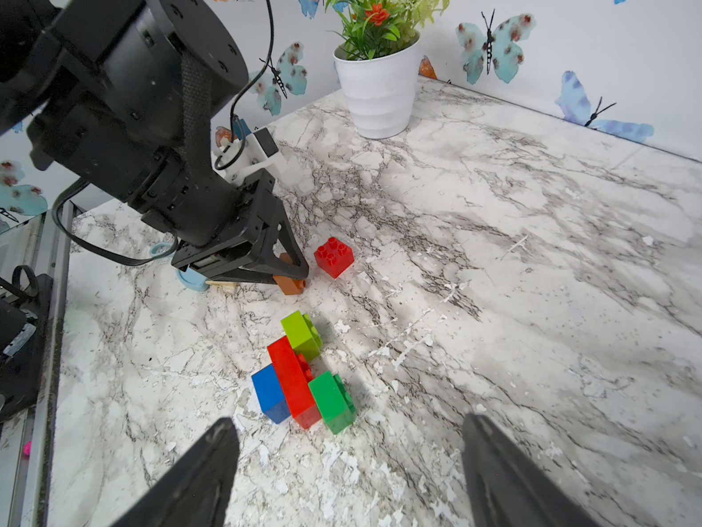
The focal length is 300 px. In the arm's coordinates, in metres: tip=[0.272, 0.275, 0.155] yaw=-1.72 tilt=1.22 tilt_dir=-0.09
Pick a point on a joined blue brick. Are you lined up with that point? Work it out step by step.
Joined blue brick: pixel (269, 390)
Going straight down, the gripper lands at: (379, 503)
Error right in the picture ≈ -0.078 m
Error up in the picture ≈ 0.064 m
Picture right, in the arm's axes = (cos(yaw), sin(yaw)) = (cos(-1.72), sin(-1.72)) = (-0.149, -0.989)
Picture up, in the arm's axes = (-sin(yaw), cos(yaw)) = (0.989, -0.149)
Move = error right × picture right + error up × picture up = -0.078 × (-0.149, -0.989) + 0.064 × (0.989, -0.149) = (0.075, 0.068) m
New position = tip + move = (0.272, 0.275) + (0.075, 0.068) = (0.347, 0.343) m
Length of the move = √(0.075² + 0.068²) = 0.101 m
Lined up (within 0.02 m)? 0.101 ≥ 0.02, so no
